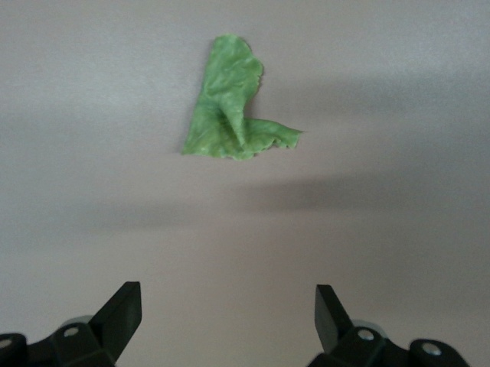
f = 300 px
**wrist camera vertical offset from the gripper axis to the dark green lettuce seen at x=230, y=115**
Up 11.7 cm

**How far in front of the end effector tip, along its axis, is the dark green lettuce seen at x=230, y=115?**
10.8 cm

